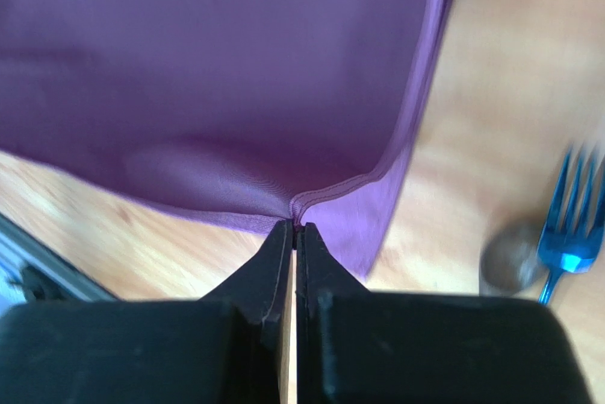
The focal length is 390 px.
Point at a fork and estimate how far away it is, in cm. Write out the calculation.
Pixel: (572, 231)
Edges: (561, 276), (595, 149)
Span in pixels = √((595 - 561)² + (276 - 149)²) = 131 px
Actual span ≈ 6.3 cm
Distance from the camera = focal length × actual span / span in pixels = 390 × 6.3 / 131 = 18.8 cm
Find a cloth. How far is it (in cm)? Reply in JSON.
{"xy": [254, 44], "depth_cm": 23.9}
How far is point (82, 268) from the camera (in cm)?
46.4
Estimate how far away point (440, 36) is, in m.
0.196
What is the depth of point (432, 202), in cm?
22.5
